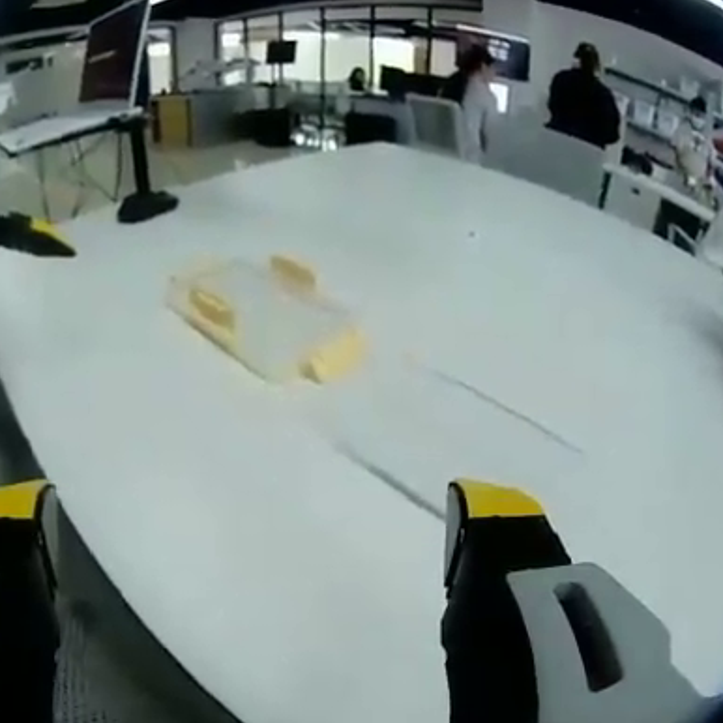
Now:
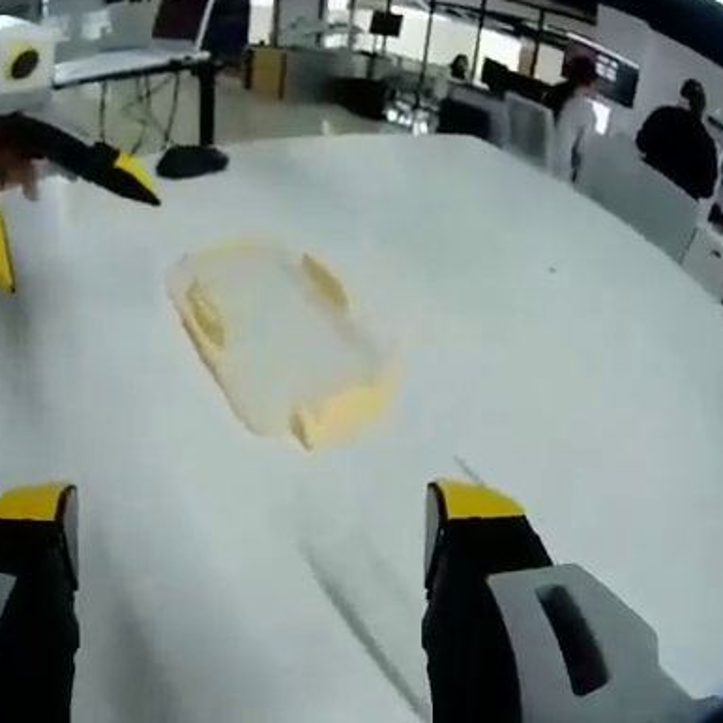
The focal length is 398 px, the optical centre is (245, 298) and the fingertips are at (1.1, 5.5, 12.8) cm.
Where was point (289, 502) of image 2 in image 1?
[315, 420]
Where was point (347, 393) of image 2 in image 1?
[339, 342]
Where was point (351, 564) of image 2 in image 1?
[380, 448]
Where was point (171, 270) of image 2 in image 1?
[166, 287]
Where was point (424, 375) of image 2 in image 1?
[392, 321]
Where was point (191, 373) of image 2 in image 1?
[206, 355]
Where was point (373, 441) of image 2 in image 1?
[368, 369]
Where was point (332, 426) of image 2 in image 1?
[335, 365]
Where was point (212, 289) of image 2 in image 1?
[212, 289]
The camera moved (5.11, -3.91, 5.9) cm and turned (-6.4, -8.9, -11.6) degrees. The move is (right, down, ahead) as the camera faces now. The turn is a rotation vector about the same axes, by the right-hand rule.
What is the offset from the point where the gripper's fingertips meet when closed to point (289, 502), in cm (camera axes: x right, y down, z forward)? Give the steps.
Same point in image 1: (315, 420)
Lens distortion: too large to triangulate
Depth ≈ 18.4 cm
Right of the camera ≈ 2.2 cm
Down from the camera ≈ 10.5 cm
From the fingertips = (right, down, depth) − fingertips = (2.2, 10.5, 18.4) − (1.1, 5.5, 12.8) = (1.1, 5.0, 5.6) cm
Between the fingers? no
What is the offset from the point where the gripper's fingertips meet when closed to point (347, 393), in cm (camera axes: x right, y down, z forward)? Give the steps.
Same point in image 1: (339, 342)
Lens distortion: small
Without the rotation = (339, 342) rotated by (6.4, 8.9, 11.6) degrees = (399, 324)
Parallax in y = 324 − 393 = -69 px
Pixels from centre = 324 − 298 = 26 px
Depth = (focal length × move down − pixels from centre × move ahead) / parallax = (398 × (-3.91) − 26 × 5.9) / (-69) = (-1556.18 − 153.4) / (-69) = -1709.58 / (-69) = 24.8 cm
Right of the camera ≈ 6.7 cm
Down from the camera ≈ 6.2 cm
From the fingertips = (right, down, depth) − fingertips = (6.7, 6.2, 24.8) − (1.1, 5.5, 12.8) = (5.6, 0.7, 12.0) cm
Between the fingers? no
